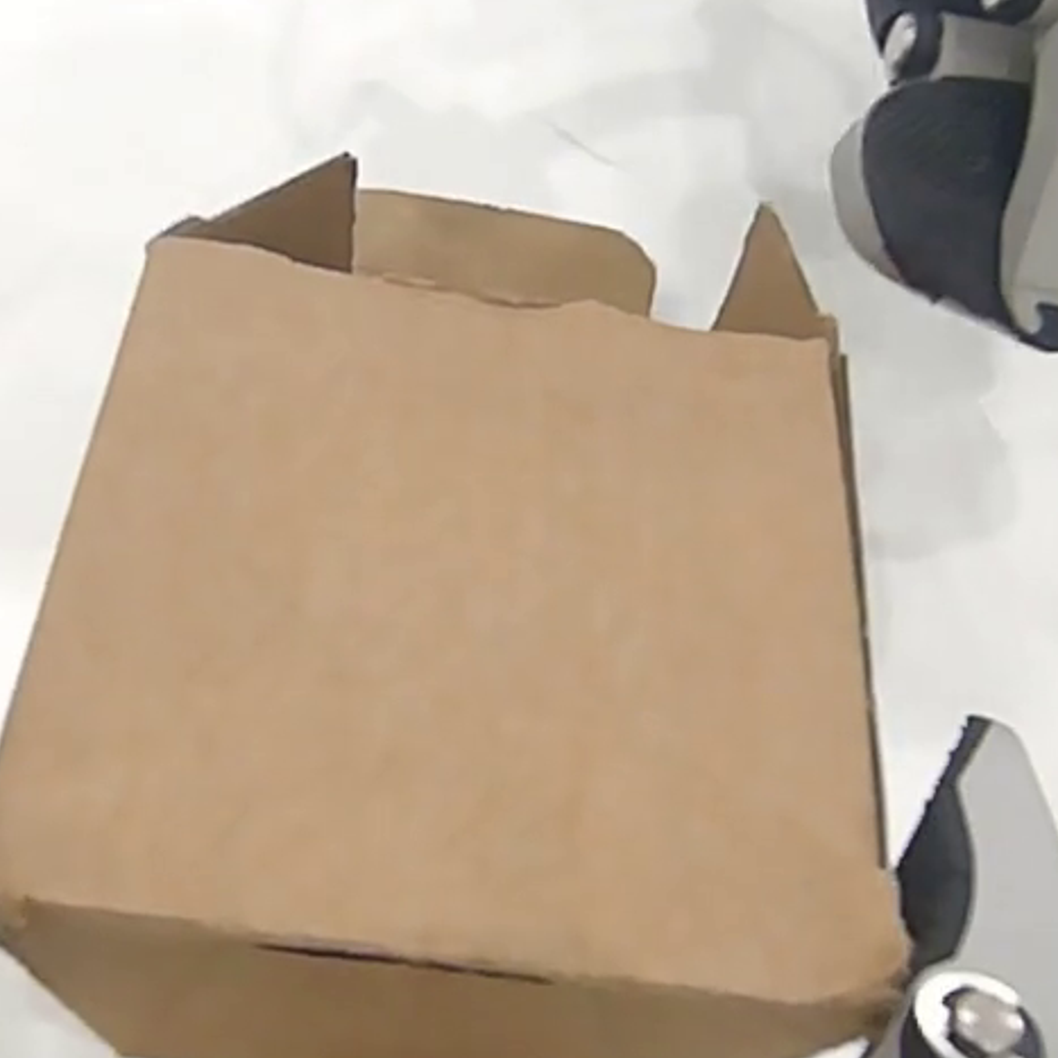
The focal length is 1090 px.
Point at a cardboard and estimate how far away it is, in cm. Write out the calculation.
Location: (436, 735)
Endpoints: (48, 583), (869, 688)
Size in pixels = sqrt((869 - 48)**2 + (688 - 583)**2) = 828 px
True size ~ 7.8 cm
Depth = focal length * true size / size in pixels = 1090 * 7.8 / 828 = 10.3 cm
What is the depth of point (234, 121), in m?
0.256
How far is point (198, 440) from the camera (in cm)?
10.8
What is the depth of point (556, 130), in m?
0.265
